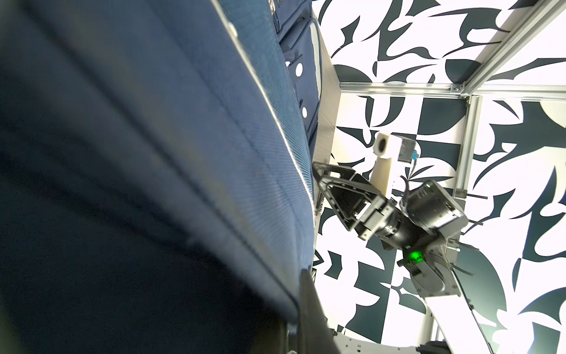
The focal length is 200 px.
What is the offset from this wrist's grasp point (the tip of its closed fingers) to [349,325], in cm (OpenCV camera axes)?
(24.3, 53.4, 70.4)

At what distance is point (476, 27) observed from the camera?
0.456 m

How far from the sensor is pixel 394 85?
0.758 metres

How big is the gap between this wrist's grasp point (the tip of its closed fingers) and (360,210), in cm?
20.0

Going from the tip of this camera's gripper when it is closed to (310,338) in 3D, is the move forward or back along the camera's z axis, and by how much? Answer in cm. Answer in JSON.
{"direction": "back", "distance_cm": 3.3}

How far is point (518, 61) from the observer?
51.6 cm

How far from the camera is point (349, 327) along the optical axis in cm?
79.7

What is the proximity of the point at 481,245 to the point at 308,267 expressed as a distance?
32.67 inches

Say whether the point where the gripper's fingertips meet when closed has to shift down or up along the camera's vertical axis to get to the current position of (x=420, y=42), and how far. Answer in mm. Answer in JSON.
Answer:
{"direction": "up", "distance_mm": 373}

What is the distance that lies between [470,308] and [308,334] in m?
0.404

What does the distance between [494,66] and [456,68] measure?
99mm

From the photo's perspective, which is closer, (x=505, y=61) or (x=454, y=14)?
(x=454, y=14)

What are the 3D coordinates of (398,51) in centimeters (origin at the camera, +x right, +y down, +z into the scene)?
(32.4, -32.7, 58.8)

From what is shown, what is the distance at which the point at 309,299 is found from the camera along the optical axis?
74mm

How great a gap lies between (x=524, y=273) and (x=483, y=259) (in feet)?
0.337

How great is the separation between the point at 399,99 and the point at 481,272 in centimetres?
61.6

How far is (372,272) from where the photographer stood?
77.9cm

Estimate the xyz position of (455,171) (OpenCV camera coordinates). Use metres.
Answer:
(0.585, 0.007, 0.699)

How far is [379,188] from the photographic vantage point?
277mm

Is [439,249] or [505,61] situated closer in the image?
[439,249]

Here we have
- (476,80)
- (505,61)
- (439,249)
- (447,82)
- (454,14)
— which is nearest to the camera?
(439,249)

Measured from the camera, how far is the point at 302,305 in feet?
0.235

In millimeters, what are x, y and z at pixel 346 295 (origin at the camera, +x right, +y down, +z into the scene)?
(236, 481, 812)

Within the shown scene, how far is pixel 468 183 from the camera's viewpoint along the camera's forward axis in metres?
0.665

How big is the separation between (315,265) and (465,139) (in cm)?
71.3

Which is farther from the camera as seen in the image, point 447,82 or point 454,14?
point 447,82

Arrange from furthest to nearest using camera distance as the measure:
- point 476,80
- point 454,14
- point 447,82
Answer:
1. point 447,82
2. point 476,80
3. point 454,14
